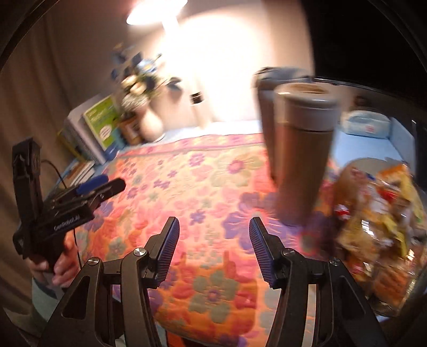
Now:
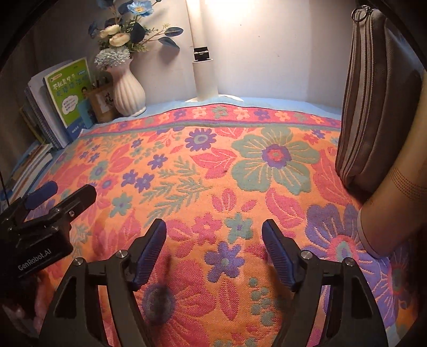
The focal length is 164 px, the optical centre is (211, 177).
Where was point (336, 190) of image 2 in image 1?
[266, 184]
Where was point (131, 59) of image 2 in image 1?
[149, 101]
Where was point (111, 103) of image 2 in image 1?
[137, 132]
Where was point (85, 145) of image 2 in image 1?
[124, 163]
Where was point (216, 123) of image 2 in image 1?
[206, 148]
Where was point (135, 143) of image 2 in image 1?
[159, 162]
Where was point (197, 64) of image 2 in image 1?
[194, 106]
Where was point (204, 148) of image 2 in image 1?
[198, 165]
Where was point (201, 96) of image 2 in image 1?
[201, 126]
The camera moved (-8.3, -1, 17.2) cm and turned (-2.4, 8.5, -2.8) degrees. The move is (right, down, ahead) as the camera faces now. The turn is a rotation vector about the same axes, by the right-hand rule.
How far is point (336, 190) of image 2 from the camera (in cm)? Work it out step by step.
Same point in image 1: (266, 184)
Lens distortion: too large to triangulate
Estimated depth: about 14.5 cm
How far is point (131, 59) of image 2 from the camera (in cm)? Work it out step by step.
Same point in image 1: (149, 101)
Lens distortion: too large to triangulate
Estimated depth: about 30.2 cm
